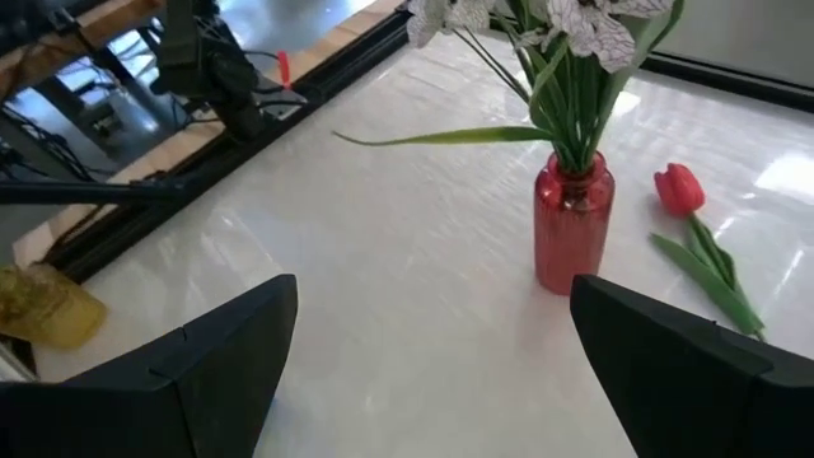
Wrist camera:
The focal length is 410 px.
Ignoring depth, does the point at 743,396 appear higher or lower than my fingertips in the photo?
lower
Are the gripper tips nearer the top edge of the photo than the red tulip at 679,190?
no
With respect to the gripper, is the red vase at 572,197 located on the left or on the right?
right
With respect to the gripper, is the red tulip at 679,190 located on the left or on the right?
right
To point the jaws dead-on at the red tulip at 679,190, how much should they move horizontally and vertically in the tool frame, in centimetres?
22 centimetres to the right; 4 centimetres down
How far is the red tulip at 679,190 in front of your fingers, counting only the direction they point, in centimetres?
24 centimetres
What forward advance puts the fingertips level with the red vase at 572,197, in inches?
6 inches
